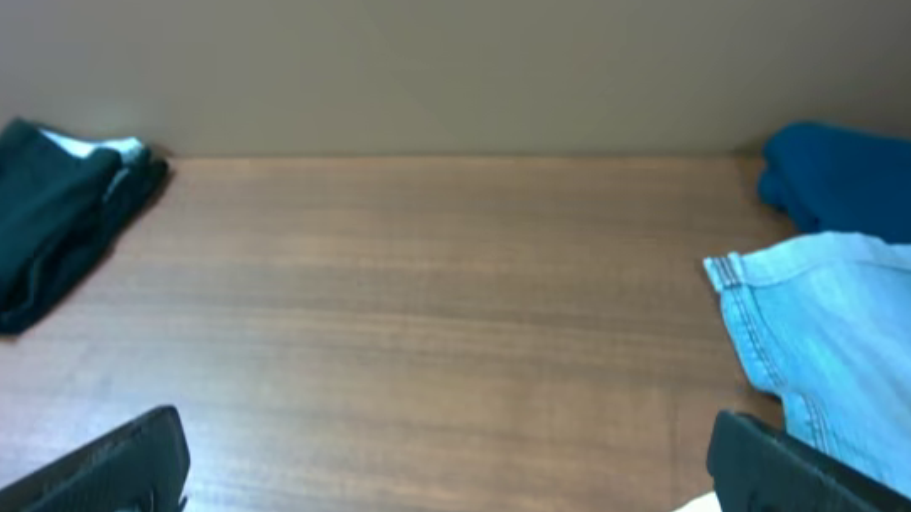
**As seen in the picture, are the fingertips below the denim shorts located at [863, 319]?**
Yes.

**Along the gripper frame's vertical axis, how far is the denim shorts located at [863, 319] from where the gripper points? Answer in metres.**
Move 0.145 metres down.

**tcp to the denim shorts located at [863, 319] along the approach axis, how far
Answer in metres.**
0.260 metres more.

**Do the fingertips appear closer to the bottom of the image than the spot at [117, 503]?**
No.

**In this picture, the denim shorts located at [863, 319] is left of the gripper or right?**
It's right for the denim shorts located at [863, 319].

